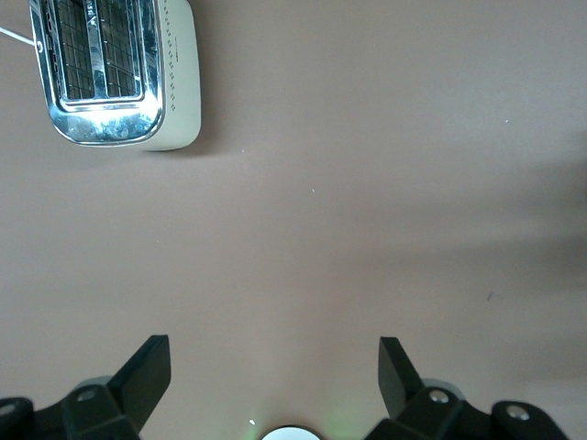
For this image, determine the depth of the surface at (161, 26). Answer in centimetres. Roughly 43.2cm
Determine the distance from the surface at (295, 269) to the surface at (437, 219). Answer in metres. Roughly 0.266m
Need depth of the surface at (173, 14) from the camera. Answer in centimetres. Roughly 46.9cm
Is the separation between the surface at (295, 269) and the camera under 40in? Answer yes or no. Yes
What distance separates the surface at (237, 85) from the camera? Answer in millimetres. Roughly 596mm
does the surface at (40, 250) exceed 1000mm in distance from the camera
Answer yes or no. No
